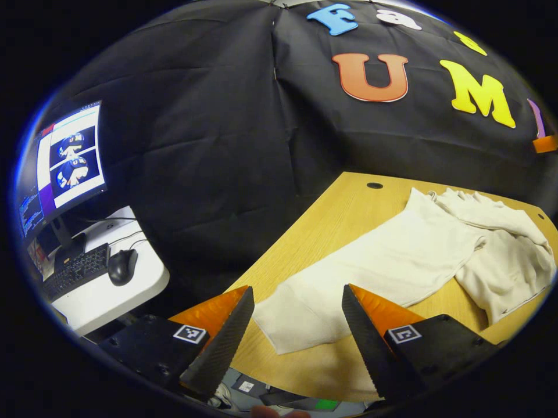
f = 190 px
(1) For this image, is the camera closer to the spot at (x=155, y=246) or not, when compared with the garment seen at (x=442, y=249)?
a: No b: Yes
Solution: a
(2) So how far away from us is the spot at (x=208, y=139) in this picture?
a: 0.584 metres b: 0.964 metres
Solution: a
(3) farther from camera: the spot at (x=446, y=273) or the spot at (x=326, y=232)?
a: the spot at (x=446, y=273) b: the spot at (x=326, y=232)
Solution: b
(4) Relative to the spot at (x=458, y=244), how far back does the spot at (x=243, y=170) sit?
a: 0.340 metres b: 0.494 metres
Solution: b
